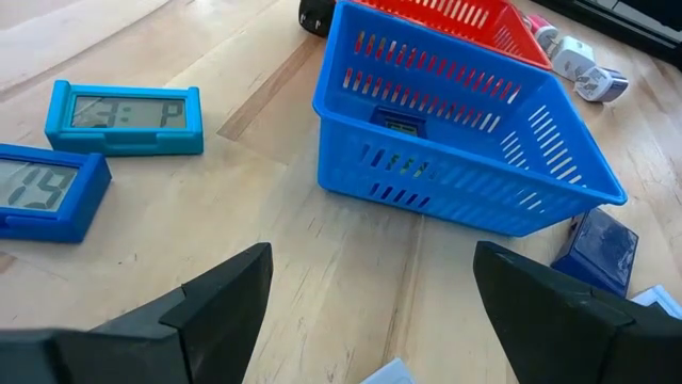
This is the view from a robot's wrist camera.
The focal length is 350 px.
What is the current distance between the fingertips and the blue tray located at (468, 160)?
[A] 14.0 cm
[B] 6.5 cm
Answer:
B
